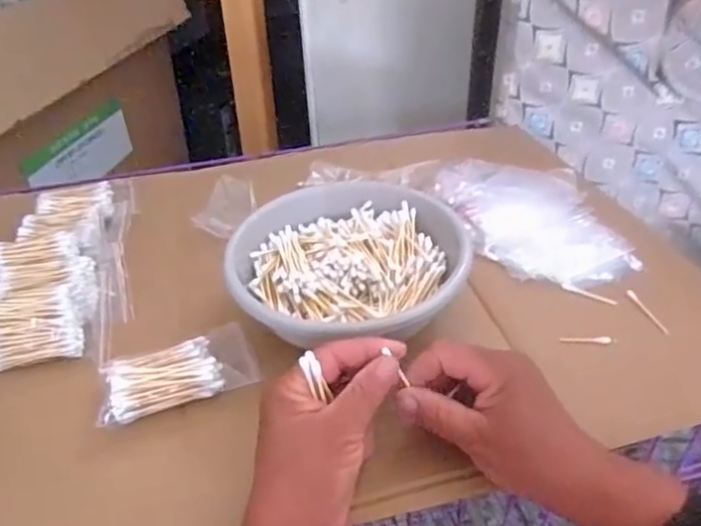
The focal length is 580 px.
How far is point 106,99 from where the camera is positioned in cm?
110.1

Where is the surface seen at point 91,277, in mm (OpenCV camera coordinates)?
(-228, 13, 511)

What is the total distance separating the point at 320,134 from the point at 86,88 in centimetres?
45.4

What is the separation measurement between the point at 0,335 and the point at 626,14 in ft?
2.445

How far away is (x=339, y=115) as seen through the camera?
120.0 centimetres

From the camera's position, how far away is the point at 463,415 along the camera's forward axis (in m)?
0.346

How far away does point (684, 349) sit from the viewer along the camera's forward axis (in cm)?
44.8

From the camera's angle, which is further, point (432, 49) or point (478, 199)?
point (432, 49)

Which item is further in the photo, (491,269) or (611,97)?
(611,97)

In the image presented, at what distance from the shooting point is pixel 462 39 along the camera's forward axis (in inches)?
42.06

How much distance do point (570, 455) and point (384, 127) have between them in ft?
3.134

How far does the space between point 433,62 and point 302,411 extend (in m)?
0.927

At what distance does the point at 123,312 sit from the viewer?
1.639 feet

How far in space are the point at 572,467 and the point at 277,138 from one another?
1.193 metres

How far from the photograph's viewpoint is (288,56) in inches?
51.47

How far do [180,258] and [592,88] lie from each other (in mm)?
564

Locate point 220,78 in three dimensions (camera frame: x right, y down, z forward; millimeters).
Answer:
(-304, -432, 1362)

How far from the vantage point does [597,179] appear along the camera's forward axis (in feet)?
2.754

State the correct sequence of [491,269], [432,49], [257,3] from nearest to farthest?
[491,269]
[432,49]
[257,3]

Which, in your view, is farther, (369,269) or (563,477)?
(369,269)

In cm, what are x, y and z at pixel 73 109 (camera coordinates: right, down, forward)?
(-48.0, -26.6, 100.7)

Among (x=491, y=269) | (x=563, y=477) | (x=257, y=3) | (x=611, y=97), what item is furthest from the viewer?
(x=257, y=3)

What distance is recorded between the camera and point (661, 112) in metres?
0.766
